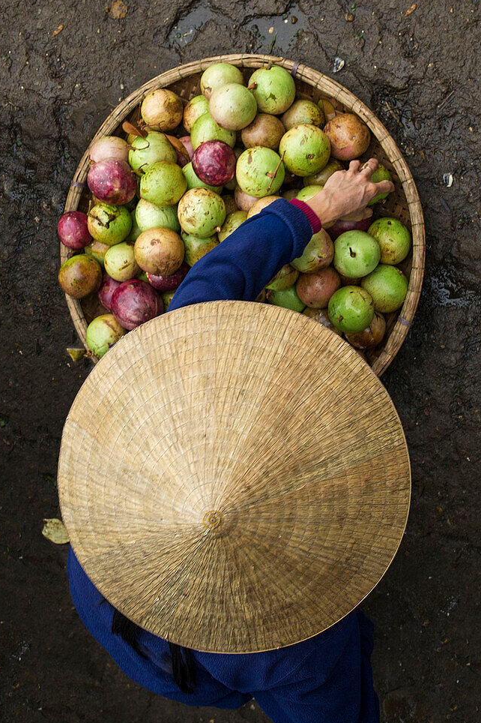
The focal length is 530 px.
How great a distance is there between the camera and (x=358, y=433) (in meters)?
1.22

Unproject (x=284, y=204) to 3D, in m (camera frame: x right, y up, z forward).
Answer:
(0.14, 0.49, 1.69)

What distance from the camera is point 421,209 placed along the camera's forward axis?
6.72 ft

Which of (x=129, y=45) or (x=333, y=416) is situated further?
(x=129, y=45)

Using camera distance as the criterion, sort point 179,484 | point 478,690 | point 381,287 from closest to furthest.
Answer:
point 179,484 < point 381,287 < point 478,690

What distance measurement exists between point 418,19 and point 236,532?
7.65ft

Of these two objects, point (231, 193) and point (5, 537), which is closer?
point (231, 193)

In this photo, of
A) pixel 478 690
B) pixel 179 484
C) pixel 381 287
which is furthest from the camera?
pixel 478 690

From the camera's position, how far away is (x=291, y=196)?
2083 millimetres

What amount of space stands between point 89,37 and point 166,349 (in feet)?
6.55

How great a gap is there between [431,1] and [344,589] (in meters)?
2.42

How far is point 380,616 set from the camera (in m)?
2.52

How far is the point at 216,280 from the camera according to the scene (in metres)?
1.57

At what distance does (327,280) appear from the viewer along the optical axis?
1.99m

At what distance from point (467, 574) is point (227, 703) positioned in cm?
131

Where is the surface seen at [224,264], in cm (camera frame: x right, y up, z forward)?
(-5, 29, 159)

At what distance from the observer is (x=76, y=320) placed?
2253 mm

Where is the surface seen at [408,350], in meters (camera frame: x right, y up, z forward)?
(0.76, 0.05, 2.40)

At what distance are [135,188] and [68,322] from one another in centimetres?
83

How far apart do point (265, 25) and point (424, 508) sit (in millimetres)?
2323

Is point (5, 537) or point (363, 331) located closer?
point (363, 331)

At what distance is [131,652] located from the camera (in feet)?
5.35

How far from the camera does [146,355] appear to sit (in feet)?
4.18
